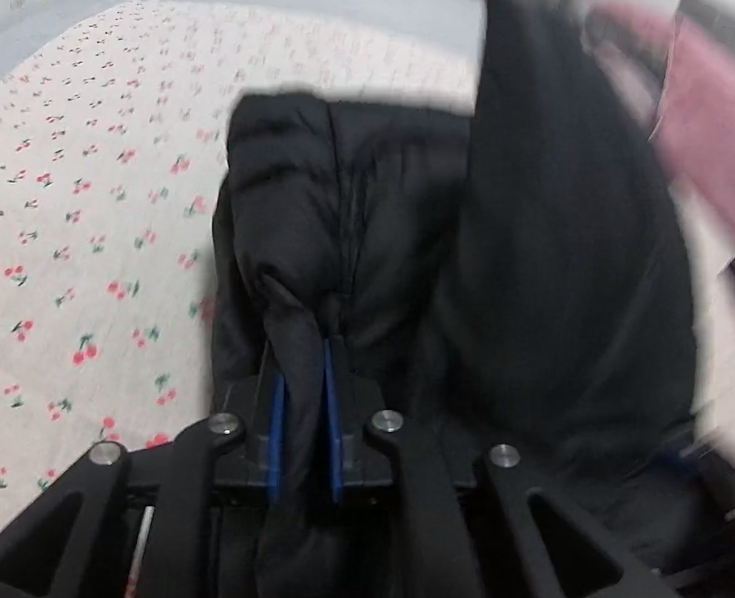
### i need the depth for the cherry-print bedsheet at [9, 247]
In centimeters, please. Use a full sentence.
The distance from the camera to the cherry-print bedsheet at [9, 247] is 15.9 cm.

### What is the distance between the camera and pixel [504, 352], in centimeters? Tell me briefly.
Pixel [504, 352] is at a depth of 12.8 cm.

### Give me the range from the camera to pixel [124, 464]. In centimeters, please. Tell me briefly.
The camera is separated from pixel [124, 464] by 6.0 cm.

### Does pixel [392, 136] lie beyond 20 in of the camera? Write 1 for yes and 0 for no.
0

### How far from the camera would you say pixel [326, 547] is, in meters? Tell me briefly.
Pixel [326, 547] sits 0.096 m from the camera.

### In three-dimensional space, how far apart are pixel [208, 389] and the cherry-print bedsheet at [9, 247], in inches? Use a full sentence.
In the real scene, pixel [208, 389] and the cherry-print bedsheet at [9, 247] are separated by 6.4 in, point to point.

